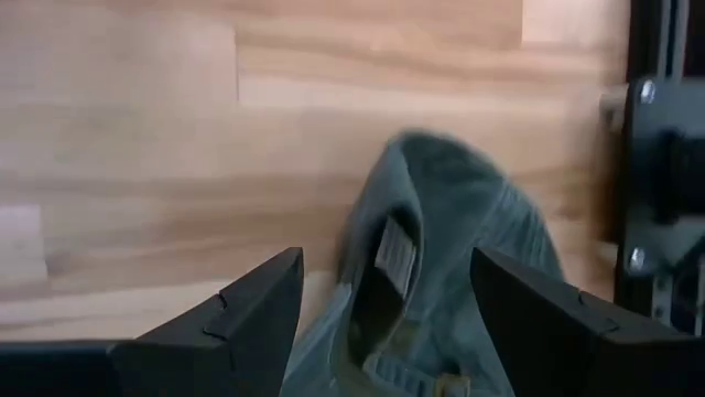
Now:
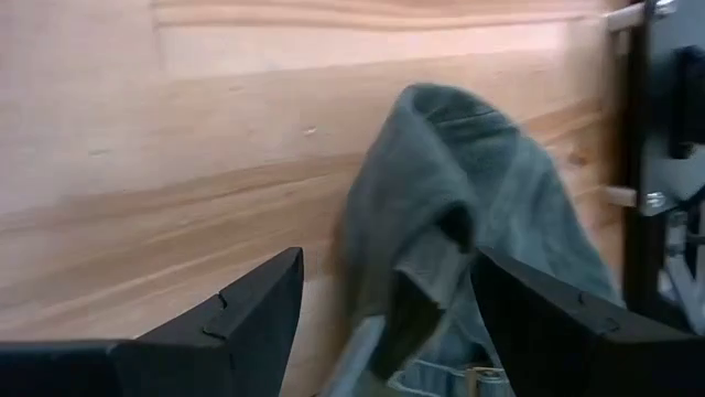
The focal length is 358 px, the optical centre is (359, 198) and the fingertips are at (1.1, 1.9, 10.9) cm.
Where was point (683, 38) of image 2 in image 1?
[668, 117]
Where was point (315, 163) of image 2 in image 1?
[329, 178]
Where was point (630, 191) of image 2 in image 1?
[615, 247]
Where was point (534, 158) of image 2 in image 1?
[516, 201]
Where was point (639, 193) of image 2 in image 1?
[622, 251]
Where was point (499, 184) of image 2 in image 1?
[481, 220]
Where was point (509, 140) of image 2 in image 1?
[492, 184]
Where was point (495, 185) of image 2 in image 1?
[477, 221]
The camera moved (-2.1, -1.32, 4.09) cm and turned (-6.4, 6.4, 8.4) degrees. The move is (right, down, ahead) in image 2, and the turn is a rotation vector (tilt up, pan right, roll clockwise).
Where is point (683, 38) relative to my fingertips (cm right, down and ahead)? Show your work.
Same point in image 1: (668, 117)
Lens distortion: small
With the camera's turn undone = (668, 117) rotated by (6.4, -6.4, -8.4) degrees = (597, 42)
Shift in x = 597 − 683 = -86 px
Pixels from centre = 597 − 359 = 238 px
Depth = (focal length × move right − pixels from centre × move ahead) ÷ shift = (358 × (-2.1) − 238 × 4.09) ÷ (-86) = (-751.8 − 973.42) ÷ (-86) = -1725.22 ÷ (-86) = 20.1 cm
Right of the camera ≈ 18.4 cm
Down from the camera ≈ -9.1 cm
Offset = (right, down, depth) − fingertips = (18.4, -9.1, 20.1) − (1.1, 1.9, 10.9) = (17.3, -11.0, 9.2) cm
Between the fingers? no
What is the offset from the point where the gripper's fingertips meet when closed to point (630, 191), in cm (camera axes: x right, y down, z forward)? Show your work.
Same point in image 1: (615, 247)
Lens distortion: small
With the camera's turn undone = (615, 247) rotated by (6.4, -6.4, -8.4) degrees = (559, 173)
Shift in x = 559 − 630 = -71 px
Pixels from centre = 559 − 359 = 200 px
Depth = (focal length × move right − pixels from centre × move ahead) ÷ shift = (358 × (-2.1) − 200 × 4.09) ÷ (-71) = (-751.8 − 818) ÷ (-71) = -1569.8 ÷ (-71) = 22.1 cm
Right of the camera ≈ 17.0 cm
Down from the camera ≈ -0.4 cm
Offset = (right, down, depth) − fingertips = (17.0, -0.4, 22.1) − (1.1, 1.9, 10.9) = (15.9, -2.3, 11.2) cm
Between the fingers? no
